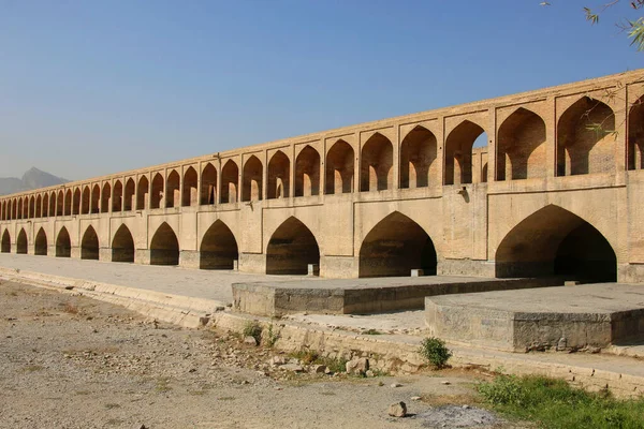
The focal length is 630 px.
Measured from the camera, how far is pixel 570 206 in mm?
12797

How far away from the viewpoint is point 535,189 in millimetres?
13312

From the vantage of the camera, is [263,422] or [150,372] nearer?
[263,422]

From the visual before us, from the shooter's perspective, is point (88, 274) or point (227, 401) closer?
point (227, 401)

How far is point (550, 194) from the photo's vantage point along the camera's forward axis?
13.1 meters

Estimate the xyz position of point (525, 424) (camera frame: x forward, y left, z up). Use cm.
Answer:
(497, -162, -167)

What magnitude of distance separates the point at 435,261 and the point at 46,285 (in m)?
12.0

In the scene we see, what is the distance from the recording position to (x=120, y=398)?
6.16 metres

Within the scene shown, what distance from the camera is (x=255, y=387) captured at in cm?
677

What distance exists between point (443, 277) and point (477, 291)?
138 centimetres

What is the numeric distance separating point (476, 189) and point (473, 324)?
721 cm

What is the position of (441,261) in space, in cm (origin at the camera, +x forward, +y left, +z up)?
(1496, -286, -112)

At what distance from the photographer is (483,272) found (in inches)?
555

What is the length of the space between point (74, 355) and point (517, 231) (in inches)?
374

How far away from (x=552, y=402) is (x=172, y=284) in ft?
41.2

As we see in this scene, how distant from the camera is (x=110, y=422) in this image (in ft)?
17.3

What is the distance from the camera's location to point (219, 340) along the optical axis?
10.2m

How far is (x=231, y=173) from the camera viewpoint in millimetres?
23859

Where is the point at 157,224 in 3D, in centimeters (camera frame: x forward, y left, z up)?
(2661, 701, -43)

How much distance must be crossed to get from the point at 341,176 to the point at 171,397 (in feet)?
45.5

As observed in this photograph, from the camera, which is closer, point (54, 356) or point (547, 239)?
point (54, 356)

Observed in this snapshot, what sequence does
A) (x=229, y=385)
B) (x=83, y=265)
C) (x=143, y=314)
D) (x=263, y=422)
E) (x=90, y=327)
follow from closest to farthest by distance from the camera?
(x=263, y=422) < (x=229, y=385) < (x=90, y=327) < (x=143, y=314) < (x=83, y=265)

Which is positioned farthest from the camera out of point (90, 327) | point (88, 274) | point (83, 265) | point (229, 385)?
point (83, 265)
